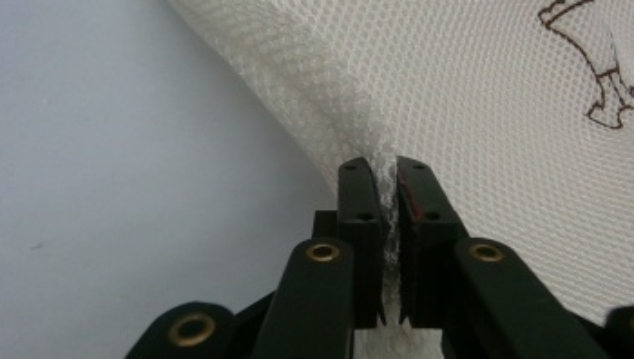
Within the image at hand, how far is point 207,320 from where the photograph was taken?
62mm

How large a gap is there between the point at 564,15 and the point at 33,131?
24.8 cm

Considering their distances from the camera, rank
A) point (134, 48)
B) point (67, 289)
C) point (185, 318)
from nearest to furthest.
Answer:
point (185, 318)
point (67, 289)
point (134, 48)

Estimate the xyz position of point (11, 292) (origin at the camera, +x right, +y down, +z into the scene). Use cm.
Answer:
(-8.6, 3.2, 11.7)

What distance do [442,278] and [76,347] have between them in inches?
3.96

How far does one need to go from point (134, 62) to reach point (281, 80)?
6.7 cm

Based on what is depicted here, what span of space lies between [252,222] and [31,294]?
0.065 metres

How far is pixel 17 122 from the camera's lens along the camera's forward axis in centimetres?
14.3

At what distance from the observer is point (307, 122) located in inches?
5.33

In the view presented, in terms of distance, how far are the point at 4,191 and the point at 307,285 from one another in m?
0.118

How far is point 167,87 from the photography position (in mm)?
159

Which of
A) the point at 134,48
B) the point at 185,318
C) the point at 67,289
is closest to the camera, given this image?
the point at 185,318

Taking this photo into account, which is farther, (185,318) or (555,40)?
(555,40)

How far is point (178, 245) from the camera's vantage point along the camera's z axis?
13.0 centimetres

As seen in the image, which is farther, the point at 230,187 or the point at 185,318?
the point at 230,187

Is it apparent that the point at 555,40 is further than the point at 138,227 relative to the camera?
Yes

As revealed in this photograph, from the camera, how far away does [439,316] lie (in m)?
0.080

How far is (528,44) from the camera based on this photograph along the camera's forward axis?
0.622 feet

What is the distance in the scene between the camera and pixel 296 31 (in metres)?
0.138

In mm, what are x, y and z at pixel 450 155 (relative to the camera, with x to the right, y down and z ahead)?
(55, -10, 159)

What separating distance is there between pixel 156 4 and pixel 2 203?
0.104 metres

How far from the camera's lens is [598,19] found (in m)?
0.206

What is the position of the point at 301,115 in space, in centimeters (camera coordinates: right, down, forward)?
(-0.5, -2.2, 13.6)
